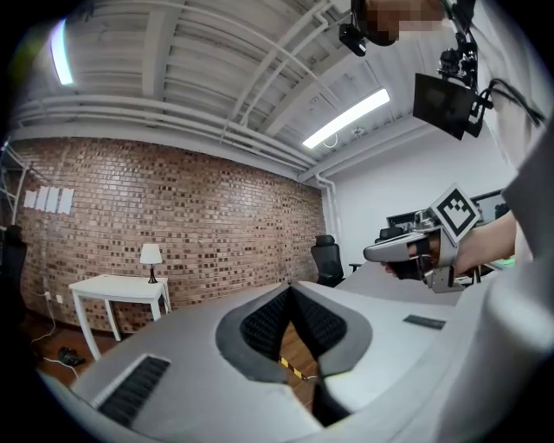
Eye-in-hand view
Estimate how far from the lens the surface at (216, 205) is. Roughly is fine. Reply in plain English. From the look of it, the surface at (216, 205) is 5 ft from the camera.
Estimate how far from the lens the surface at (264, 135) is. Roughly is fine. Reply in plain English. From the look of it, the surface at (264, 135) is 5 ft from the camera.
Estimate how far from the lens the surface at (310, 267) is. Roughly is fine. Reply in plain English. From the look of it, the surface at (310, 267) is 8 ft from the camera.
Estimate how far from the lens the surface at (380, 128) is. Roughly is fine. Reply in plain English. From the look of it, the surface at (380, 128) is 5 ft from the camera.
Estimate how far from the lens the surface at (274, 130) is. Roughly is fine. Reply in plain English. From the look of it, the surface at (274, 130) is 5 ft from the camera.
Estimate how far from the lens the surface at (258, 122) is. Roughly is fine. Reply in plain English. From the look of it, the surface at (258, 122) is 5 ft from the camera.
So how far away from us is the surface at (209, 155) in this picture? Roughly is fine. Reply in plain English. The surface at (209, 155) sits 5 ft from the camera.
